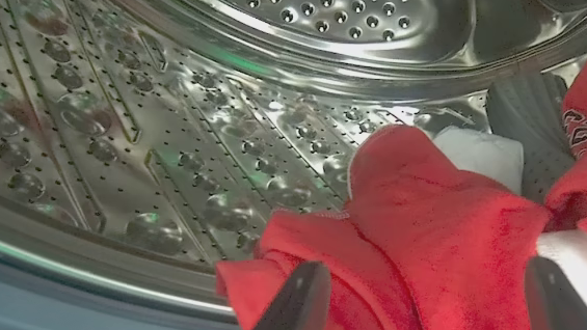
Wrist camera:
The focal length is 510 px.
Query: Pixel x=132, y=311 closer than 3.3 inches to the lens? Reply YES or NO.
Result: NO
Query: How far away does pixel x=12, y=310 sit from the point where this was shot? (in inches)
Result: 6
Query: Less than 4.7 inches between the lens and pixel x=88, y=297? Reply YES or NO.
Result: NO
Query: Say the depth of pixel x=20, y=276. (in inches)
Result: 7
